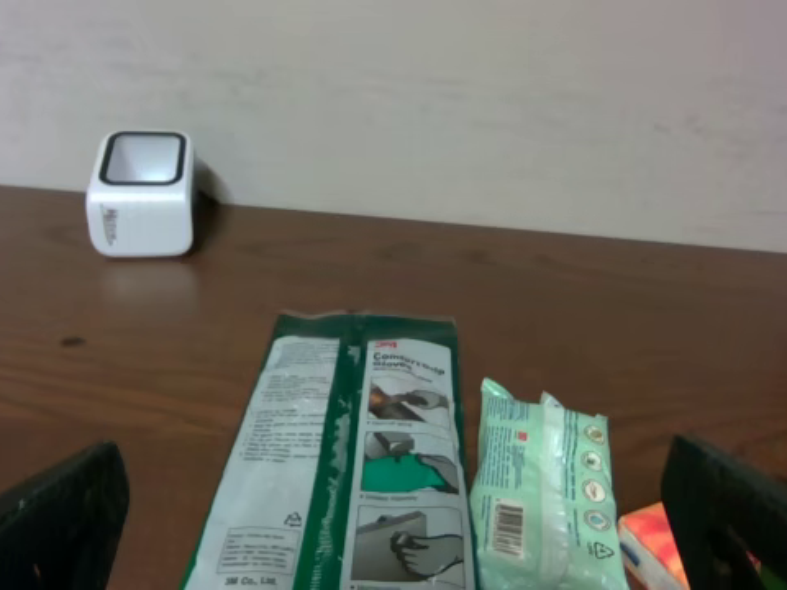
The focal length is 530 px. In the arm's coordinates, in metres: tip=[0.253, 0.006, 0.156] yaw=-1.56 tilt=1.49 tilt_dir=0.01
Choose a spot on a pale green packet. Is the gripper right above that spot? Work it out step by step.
Pale green packet: pixel (543, 494)
Spot straight below the gripper: below the picture
Offset right in the picture ≈ 0.090 m
Offset up in the picture ≈ 0.127 m
Picture right, in the arm's axes = (cos(yaw), sin(yaw)) = (cos(-1.56), sin(-1.56)) = (0.011, -1.000)
Picture up, in the arm's axes = (-sin(yaw), cos(yaw)) = (1.000, 0.011)
Move = offset right × picture right + offset up × picture up = 0.090 × (0.011, -1.000) + 0.127 × (1.000, 0.011) = (0.128, -0.089) m
Goal = tip + move = (0.253, 0.006) + (0.128, -0.089) = (0.381, -0.083) m
Distance to move = √(0.128² + (-0.089)²) = 0.156 m
Lined up (within 0.02 m)? 0.156 ≥ 0.02, so no
